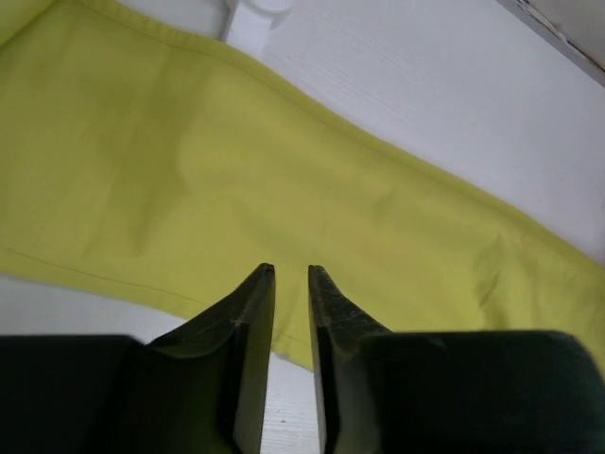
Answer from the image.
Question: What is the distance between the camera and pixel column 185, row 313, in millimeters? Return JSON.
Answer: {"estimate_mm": 283}

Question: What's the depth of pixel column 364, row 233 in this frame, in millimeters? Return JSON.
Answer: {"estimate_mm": 338}

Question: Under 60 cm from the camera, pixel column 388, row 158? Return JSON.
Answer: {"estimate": true}

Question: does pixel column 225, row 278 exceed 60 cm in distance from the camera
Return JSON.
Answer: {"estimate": false}

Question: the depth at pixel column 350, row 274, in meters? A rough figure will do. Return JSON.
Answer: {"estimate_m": 0.33}

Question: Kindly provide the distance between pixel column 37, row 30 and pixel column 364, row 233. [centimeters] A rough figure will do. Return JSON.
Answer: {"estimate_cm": 28}

